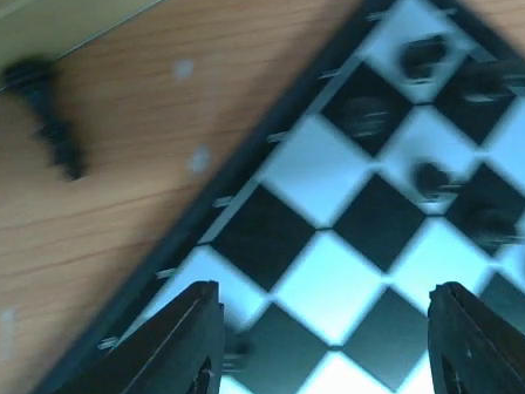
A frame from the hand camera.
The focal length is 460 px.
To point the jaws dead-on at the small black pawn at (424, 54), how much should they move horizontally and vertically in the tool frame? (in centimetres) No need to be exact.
right 4 cm / up 3 cm
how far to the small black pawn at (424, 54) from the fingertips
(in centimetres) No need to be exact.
11 cm
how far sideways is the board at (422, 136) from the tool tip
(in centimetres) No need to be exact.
right 4 cm
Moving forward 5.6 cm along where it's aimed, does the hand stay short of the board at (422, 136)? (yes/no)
yes
